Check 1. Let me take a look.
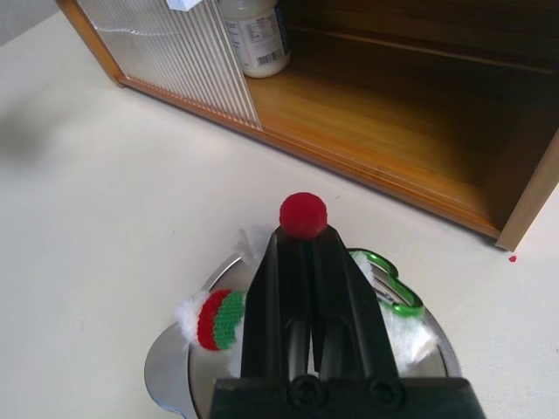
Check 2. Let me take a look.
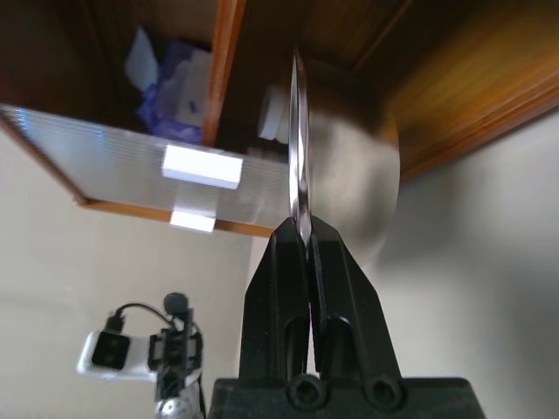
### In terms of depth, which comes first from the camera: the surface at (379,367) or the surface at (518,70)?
The surface at (379,367)

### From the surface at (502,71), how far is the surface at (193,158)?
Approx. 202 mm

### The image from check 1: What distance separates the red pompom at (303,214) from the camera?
Approx. 93 mm

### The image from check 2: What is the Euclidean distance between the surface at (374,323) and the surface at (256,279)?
Approx. 27 mm

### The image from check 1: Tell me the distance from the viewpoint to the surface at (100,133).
Approx. 387 mm

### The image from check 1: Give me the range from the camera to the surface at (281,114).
Approx. 309 mm

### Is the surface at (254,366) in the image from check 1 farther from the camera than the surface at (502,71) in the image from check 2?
Nope

